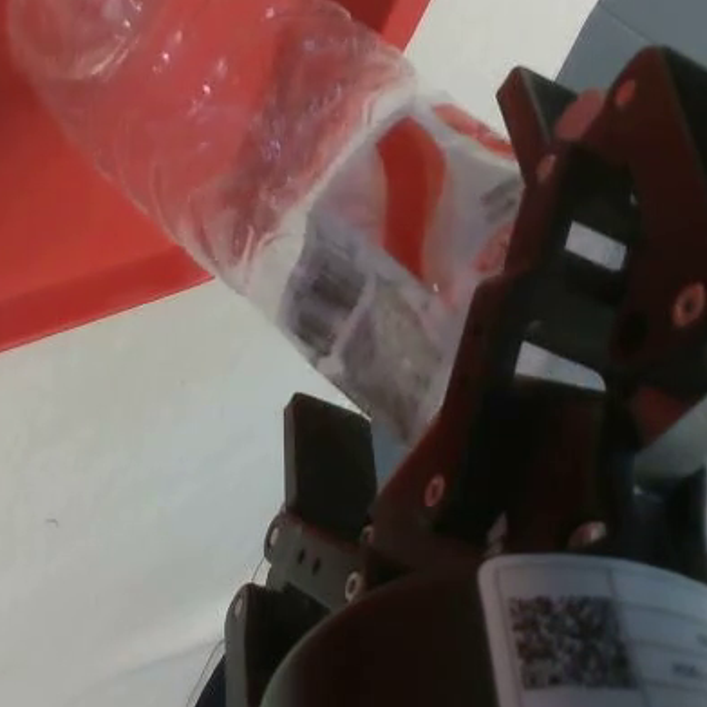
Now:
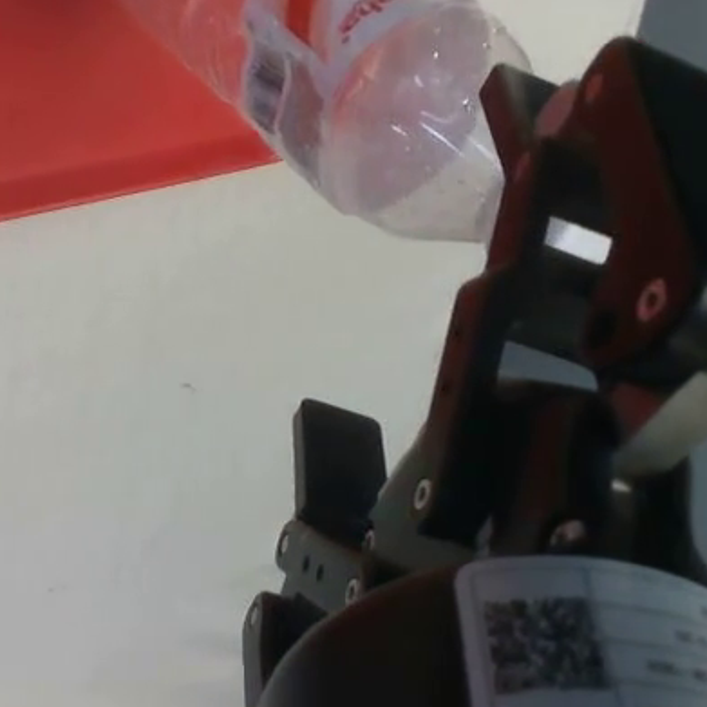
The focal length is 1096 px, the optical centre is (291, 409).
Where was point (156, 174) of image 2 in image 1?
[63, 311]
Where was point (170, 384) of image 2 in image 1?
[35, 521]
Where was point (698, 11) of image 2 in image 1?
hidden
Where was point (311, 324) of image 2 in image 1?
[192, 433]
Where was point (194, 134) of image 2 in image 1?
[106, 257]
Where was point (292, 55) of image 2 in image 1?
[381, 278]
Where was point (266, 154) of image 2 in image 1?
[187, 275]
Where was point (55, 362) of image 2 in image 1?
out of view
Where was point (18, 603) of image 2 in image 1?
out of view
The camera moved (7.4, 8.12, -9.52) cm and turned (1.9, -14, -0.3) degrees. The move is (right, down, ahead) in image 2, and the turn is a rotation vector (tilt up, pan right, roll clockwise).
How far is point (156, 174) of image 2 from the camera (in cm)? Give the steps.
Match in image 1: (63, 311)
Lens distortion: small
With the camera's turn undone = (63, 311) rotated by (-1.9, 14, 0.3) degrees = (335, 349)
Parallax in x = 335 - 156 = 179 px
Pixels from centre = 335 - 291 = 44 px
Depth = (focal length * move right - pixels from centre * move ahead) / parallax = (1096 * 7.4 - 44 * (-9.52)) / 179 = (8110.4 - (-418.88)) / 179 = 8529.28 / 179 = 47.6 cm
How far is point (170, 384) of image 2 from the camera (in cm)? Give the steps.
Match in image 1: (35, 521)
Lens distortion: small
With the camera's turn undone = (35, 521) rotated by (-1.9, 14, 0.3) degrees = (306, 554)
Parallax in y = 554 - 384 = 170 px
Pixels from centre = 554 - 409 = 145 px
Depth = (focal length * move down - pixels from centre * move ahead) / parallax = (1096 * 8.12 - 145 * (-9.52)) / 170 = (8899.52 - (-1380.4)) / 170 = 10279.92 / 170 = 60.5 cm
